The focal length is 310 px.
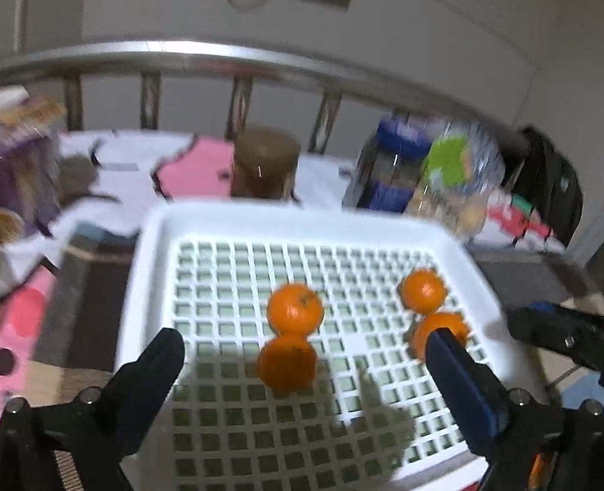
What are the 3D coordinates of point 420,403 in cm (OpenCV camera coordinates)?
(8.7, 11.6, 19.3)

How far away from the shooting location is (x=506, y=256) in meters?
0.408

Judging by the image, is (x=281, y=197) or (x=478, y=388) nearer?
(x=478, y=388)

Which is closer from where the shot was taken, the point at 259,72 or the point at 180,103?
the point at 259,72

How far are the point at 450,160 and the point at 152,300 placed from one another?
1.182 feet

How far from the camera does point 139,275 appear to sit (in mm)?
187

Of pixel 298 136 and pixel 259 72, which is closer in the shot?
pixel 259 72

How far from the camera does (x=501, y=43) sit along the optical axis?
127.7 centimetres

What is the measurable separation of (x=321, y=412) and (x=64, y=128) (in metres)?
0.539

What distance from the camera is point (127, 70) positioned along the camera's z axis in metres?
0.342

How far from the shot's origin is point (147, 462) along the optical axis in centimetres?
11.5

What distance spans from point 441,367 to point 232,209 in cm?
21.2

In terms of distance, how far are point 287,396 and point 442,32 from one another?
1807mm

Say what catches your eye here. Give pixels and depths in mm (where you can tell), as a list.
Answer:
- brown jar [265,163]: 297 mm
- white tray [149,239]: 211 mm
- metal rail [209,52]: 357 mm
- purple packet [9,154]

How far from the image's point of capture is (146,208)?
28.6 centimetres

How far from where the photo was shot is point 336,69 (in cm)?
41.3

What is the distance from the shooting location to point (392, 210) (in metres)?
0.334

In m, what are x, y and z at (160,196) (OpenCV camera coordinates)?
(-0.154, -0.053, 0.307)
